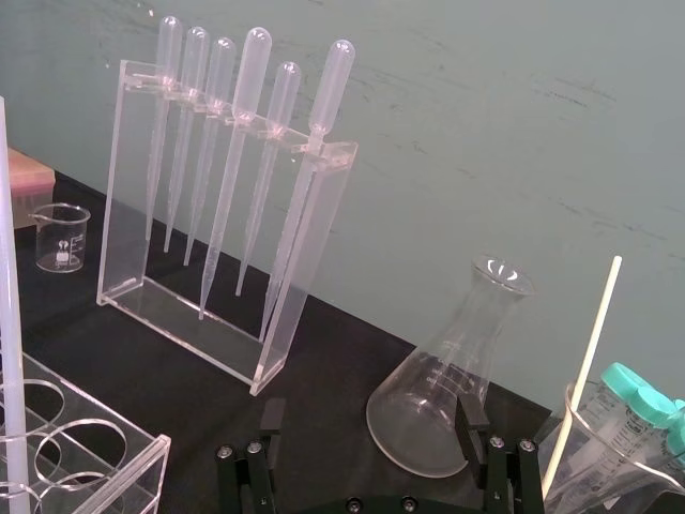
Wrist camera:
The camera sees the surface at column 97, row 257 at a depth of 40cm.
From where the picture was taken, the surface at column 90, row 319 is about 32cm away.
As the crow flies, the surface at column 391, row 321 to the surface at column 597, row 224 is 35cm.
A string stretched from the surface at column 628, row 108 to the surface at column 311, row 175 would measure 48cm.
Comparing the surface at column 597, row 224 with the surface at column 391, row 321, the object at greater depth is the surface at column 391, row 321.
